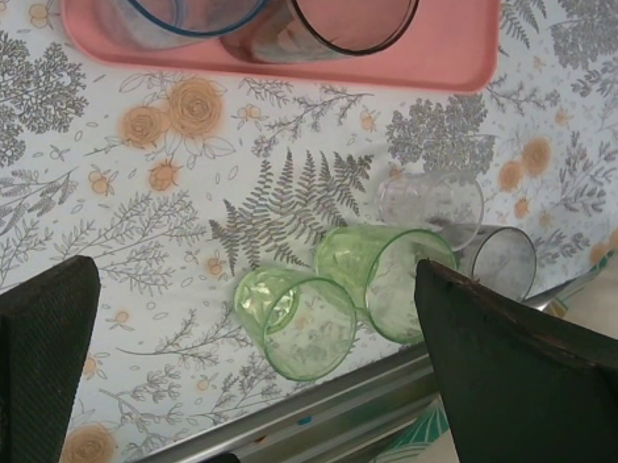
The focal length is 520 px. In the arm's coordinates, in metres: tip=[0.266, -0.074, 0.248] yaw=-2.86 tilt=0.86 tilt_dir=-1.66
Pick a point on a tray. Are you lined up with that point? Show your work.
Tray: pixel (446, 51)
Where the gripper would land if lowered straight down: (127, 204)
Offset right in the image: about 0.285 m
Offset up in the image: about 0.129 m
Image right, in the arm's axes = (cos(yaw), sin(yaw)) = (cos(-2.86), sin(-2.86)) = (-0.961, -0.278)
Image up, in the arm's axes = (-sin(yaw), cos(yaw)) = (0.278, -0.961)
Move = offset right * image right + offset up * image up = 0.285 * (-0.961, -0.278) + 0.129 * (0.278, -0.961) = (-0.238, -0.203) m
Goal = tip + move = (0.266, -0.074) + (-0.238, -0.203) = (0.028, -0.277) m
Length of the move = sqrt((-0.238)^2 + (-0.203)^2) = 0.313 m
Lined up (within 0.02 m)? 0.313 >= 0.02, so no
